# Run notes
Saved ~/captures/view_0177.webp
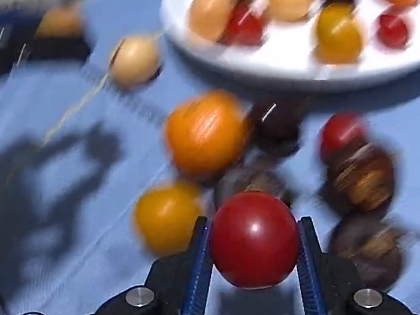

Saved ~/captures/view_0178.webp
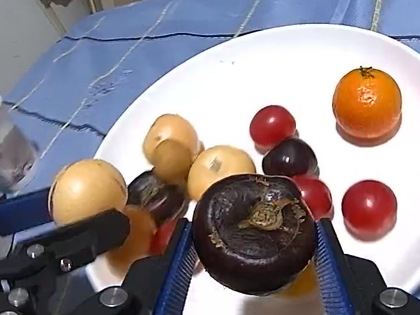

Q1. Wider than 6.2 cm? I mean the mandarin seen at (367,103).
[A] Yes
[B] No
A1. [B] No

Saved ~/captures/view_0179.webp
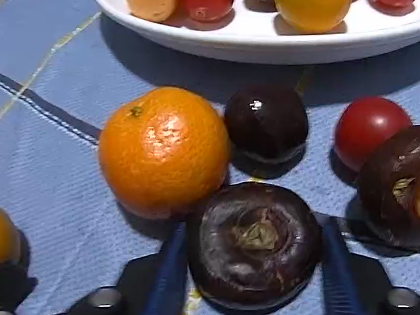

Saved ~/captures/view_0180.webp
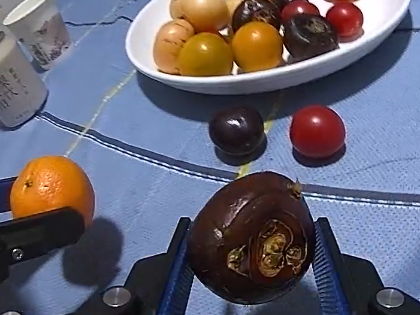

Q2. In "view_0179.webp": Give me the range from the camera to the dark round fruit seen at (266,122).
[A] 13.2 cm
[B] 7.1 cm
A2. [A] 13.2 cm

